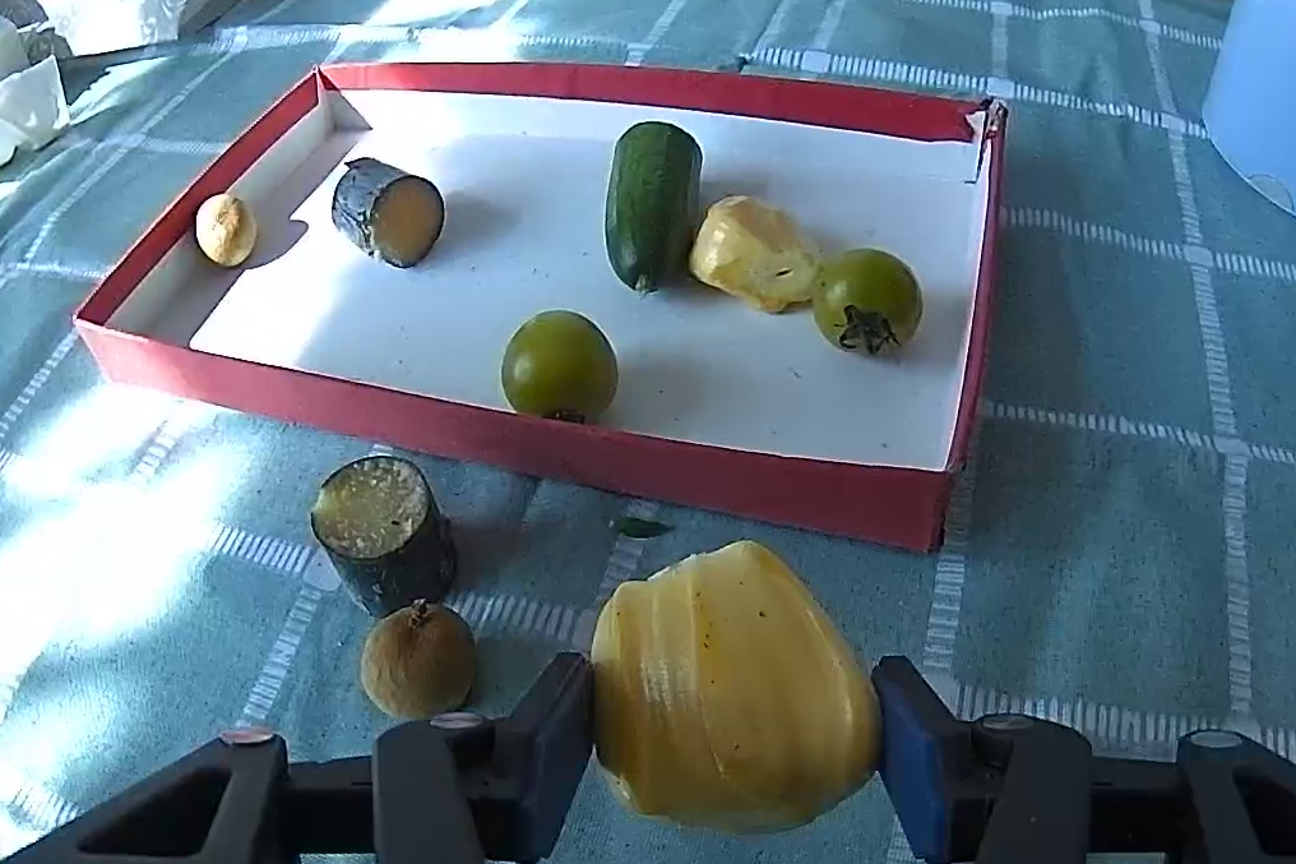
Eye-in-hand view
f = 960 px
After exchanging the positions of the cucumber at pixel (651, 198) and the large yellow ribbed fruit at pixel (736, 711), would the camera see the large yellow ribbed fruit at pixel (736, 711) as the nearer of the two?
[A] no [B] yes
A
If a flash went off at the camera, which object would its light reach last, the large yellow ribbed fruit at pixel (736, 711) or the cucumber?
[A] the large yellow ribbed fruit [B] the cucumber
B
